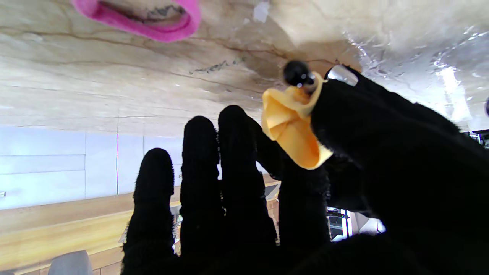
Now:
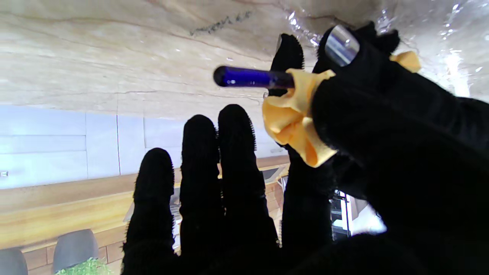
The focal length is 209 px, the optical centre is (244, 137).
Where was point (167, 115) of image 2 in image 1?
[167, 134]
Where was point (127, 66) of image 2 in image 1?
[128, 97]
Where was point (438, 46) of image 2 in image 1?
[427, 81]
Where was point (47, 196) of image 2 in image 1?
[43, 217]
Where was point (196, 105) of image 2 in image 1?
hidden
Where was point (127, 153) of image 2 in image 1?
[125, 172]
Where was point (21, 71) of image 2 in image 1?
[26, 100]
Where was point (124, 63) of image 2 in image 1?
[126, 95]
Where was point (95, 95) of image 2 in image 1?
[97, 119]
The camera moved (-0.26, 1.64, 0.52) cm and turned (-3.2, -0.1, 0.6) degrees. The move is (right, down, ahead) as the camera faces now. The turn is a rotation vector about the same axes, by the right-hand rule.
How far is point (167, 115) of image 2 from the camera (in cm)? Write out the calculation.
Same point in image 1: (167, 134)
Lens distortion: small
Without the rotation = (167, 134) rotated by (3.2, 0.1, -0.6) degrees = (167, 123)
Shift in y = 123 - 115 = 8 px, too small to triangulate
Depth by eye ~ 40.9 cm
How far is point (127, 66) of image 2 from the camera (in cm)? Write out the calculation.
Same point in image 1: (128, 97)
Lens distortion: small
Without the rotation = (128, 97) rotated by (3.2, 0.1, -0.6) degrees = (127, 86)
Shift in y = 86 - 66 = 20 px
Pixels from centre = 86 - 137 = -51 px
Depth = (focal length * move down - pixels from centre * move ahead) / shift = (209 * 1.64 - (-51) * 0.52) / 20 = (342.76 - (-26.52)) / 20 = 369.28 / 20 = 18.5 cm
